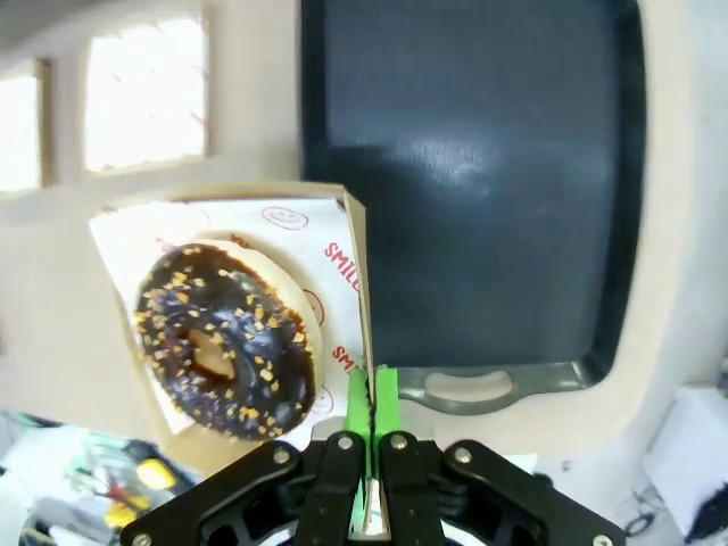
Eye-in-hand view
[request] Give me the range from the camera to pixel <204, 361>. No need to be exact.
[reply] about 0.16 meters
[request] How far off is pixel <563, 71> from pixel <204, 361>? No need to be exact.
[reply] about 0.34 meters
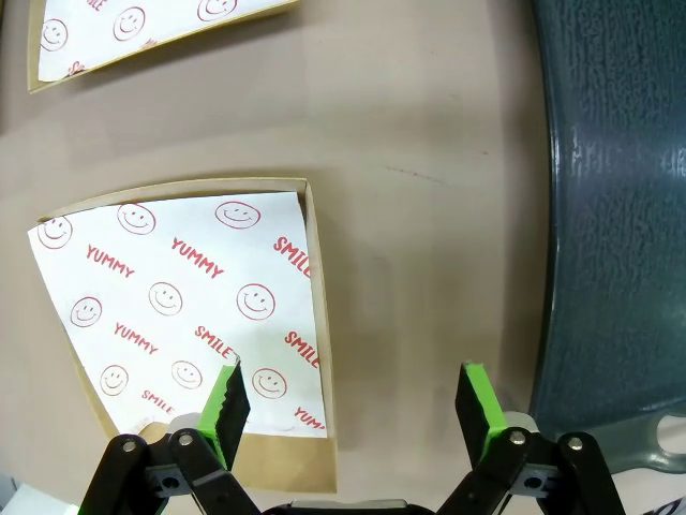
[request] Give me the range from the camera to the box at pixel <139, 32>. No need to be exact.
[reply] about 0.13 meters
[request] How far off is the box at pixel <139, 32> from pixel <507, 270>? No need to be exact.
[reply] about 0.20 meters
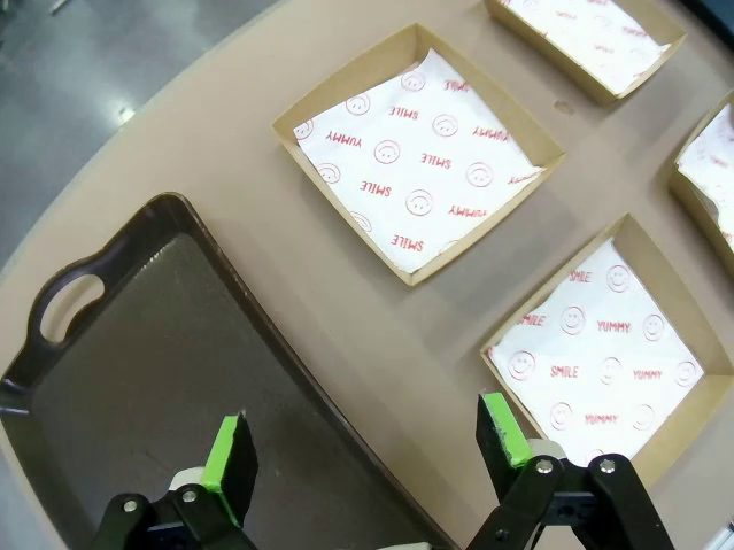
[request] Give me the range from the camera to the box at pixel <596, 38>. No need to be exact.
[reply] about 0.27 meters
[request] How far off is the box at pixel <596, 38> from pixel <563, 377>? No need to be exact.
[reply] about 0.27 meters
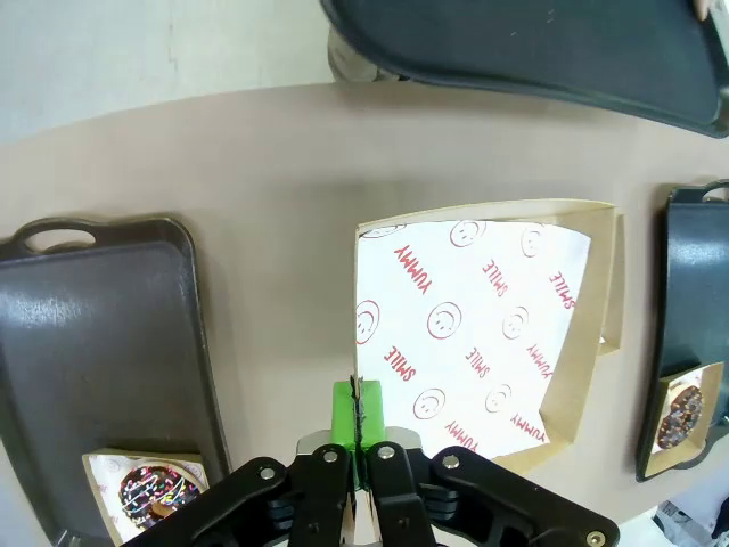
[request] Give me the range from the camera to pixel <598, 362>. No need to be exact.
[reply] about 0.40 meters
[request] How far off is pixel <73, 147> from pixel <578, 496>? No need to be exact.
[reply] about 0.70 meters
